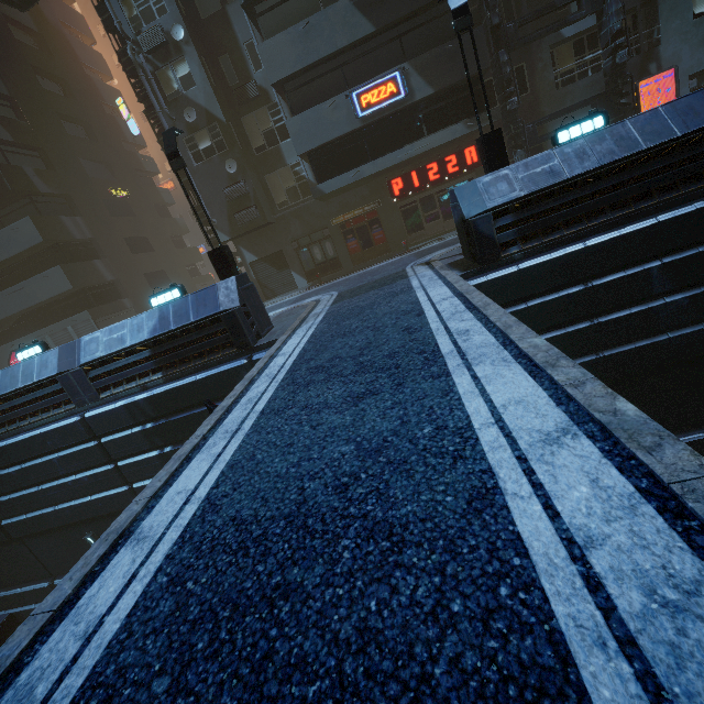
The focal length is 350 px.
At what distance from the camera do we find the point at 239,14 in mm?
17312

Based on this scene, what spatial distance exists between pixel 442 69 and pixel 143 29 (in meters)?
14.2

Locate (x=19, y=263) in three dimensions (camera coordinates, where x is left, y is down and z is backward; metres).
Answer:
(21.95, -5.84, -23.22)

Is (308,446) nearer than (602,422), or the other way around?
(602,422)

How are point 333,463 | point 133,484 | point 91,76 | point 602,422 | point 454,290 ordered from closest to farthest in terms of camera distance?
point 602,422, point 333,463, point 454,290, point 133,484, point 91,76

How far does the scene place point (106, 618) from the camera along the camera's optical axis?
2580mm

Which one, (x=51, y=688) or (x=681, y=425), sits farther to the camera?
(x=681, y=425)

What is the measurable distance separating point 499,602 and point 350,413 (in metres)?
2.58

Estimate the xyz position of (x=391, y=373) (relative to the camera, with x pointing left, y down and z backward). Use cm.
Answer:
(-53, 29, -479)

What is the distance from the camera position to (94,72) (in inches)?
1220

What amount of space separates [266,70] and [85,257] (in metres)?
17.9

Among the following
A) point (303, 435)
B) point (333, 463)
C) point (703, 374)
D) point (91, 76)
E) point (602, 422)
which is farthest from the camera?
point (91, 76)

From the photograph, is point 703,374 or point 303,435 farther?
point 703,374

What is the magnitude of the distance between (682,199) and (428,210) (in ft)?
43.5

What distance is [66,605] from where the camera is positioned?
2904 millimetres

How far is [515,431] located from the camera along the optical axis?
2.82 meters

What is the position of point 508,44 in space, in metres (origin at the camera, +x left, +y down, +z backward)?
(-6.83, -13.40, -15.34)

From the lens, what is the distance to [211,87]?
56.5 feet

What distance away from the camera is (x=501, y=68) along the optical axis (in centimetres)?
1540

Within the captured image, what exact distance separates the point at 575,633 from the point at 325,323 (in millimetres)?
8279

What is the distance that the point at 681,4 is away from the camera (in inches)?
621

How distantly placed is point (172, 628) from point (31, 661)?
1.20 metres

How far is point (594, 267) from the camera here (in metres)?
8.16
